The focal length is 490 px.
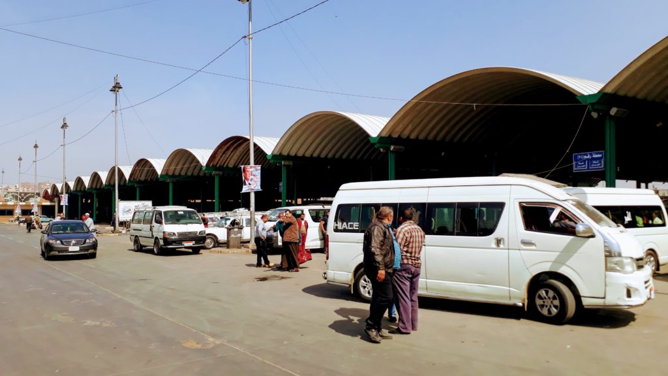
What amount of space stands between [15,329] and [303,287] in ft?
18.8

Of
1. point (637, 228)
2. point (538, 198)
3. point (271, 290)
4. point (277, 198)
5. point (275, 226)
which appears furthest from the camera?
point (277, 198)

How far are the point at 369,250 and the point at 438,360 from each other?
1610 millimetres

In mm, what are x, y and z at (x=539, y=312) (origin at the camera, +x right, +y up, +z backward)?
(3238, -1955, -7762)

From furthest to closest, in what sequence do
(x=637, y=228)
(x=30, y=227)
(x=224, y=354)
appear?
(x=30, y=227), (x=637, y=228), (x=224, y=354)

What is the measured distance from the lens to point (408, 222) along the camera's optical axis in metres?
7.37

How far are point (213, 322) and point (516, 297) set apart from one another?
4.83m

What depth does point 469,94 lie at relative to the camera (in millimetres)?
23203

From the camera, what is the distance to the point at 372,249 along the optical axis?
659cm

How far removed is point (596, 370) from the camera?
18.0 ft

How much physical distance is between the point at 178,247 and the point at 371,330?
47.5 feet

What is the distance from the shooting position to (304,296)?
10.4 m

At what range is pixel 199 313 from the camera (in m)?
8.54

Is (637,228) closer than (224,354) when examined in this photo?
No

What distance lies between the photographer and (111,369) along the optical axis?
5.59 meters

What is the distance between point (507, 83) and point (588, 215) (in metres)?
15.6

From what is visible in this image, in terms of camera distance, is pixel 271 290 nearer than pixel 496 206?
No

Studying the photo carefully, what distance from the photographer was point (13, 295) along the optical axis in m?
10.6

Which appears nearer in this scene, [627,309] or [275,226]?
[627,309]

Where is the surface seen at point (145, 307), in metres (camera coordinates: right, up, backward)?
(-3.49, -2.21, -9.15)

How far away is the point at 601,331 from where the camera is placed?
718cm

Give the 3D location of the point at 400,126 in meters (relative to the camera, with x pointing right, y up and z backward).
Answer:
(3.45, 3.18, -25.42)

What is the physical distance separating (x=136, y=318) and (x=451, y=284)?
5327mm
